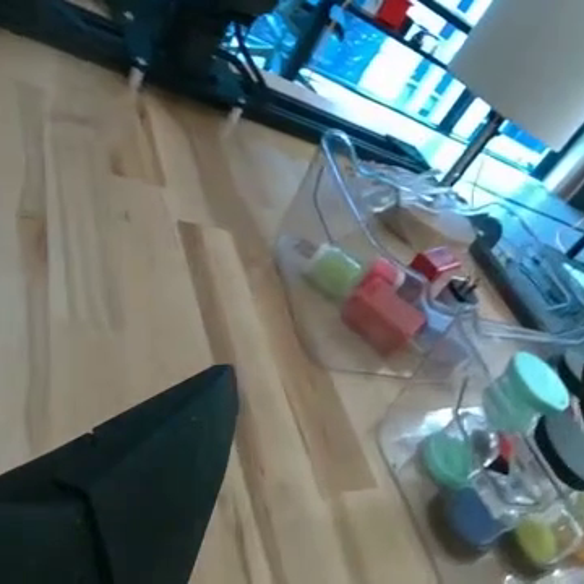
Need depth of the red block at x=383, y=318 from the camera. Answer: 41.8 cm
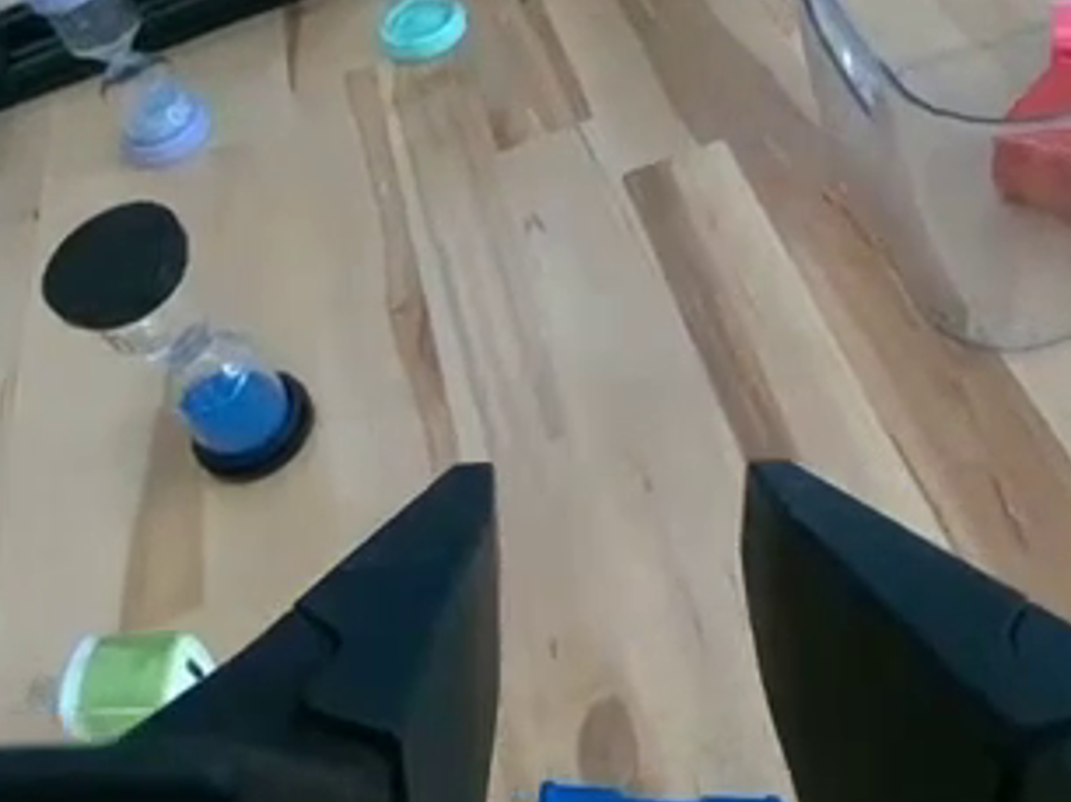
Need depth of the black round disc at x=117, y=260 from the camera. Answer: 34.2 cm
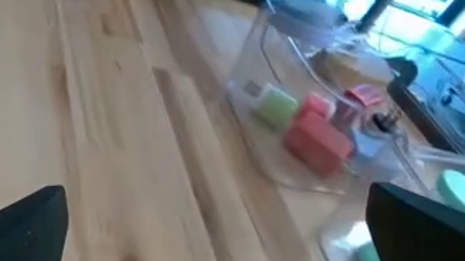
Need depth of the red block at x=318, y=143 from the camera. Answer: 43.4 cm
